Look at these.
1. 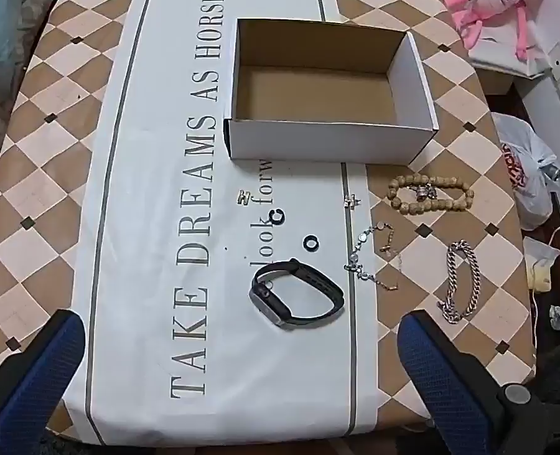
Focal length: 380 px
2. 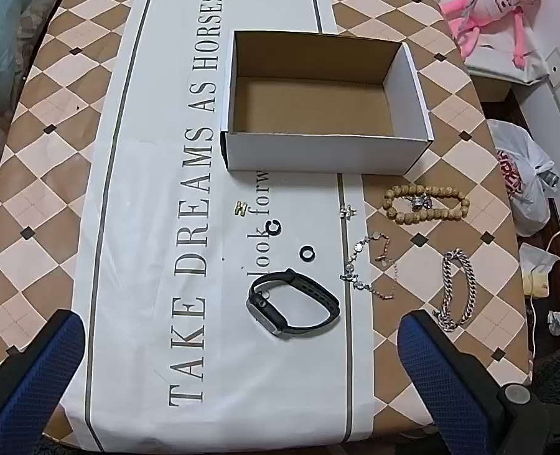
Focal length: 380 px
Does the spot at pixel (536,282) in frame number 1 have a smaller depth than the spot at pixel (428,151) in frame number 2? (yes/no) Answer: No.
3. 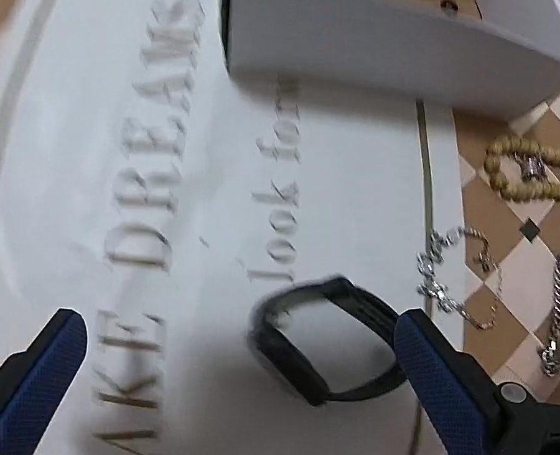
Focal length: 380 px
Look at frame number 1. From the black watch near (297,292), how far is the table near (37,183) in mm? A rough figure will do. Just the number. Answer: 275
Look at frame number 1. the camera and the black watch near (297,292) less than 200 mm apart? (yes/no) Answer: No.
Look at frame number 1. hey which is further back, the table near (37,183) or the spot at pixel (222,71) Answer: spot at pixel (222,71)
